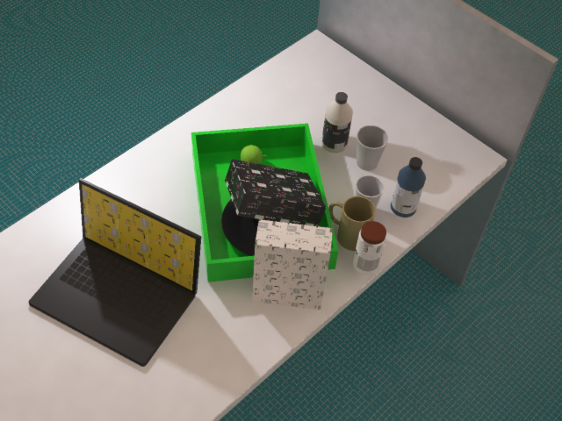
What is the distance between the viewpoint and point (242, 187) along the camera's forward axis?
184.9cm

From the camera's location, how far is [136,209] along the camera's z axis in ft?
5.84

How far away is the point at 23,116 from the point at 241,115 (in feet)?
3.84

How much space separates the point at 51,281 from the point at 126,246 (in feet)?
0.61

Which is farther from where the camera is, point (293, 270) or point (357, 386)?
point (357, 386)

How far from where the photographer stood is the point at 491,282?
8.883 feet

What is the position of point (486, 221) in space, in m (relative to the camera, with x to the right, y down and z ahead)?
(0.597, 0.032, 2.412)

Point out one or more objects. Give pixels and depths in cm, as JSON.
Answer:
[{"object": "mug", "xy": [349, 226], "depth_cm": 191.4}]

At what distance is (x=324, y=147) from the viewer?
7.120ft

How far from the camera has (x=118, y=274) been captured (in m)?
1.89

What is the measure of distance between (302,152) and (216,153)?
224 mm

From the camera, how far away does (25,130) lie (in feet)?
9.85

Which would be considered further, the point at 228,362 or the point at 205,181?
the point at 205,181

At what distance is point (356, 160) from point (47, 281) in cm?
82.1

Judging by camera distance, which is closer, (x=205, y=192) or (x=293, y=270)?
(x=293, y=270)

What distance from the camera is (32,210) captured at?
2.79 m

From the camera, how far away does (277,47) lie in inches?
131.54

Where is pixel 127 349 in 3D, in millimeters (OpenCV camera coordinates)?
(-329, 299, 1778)
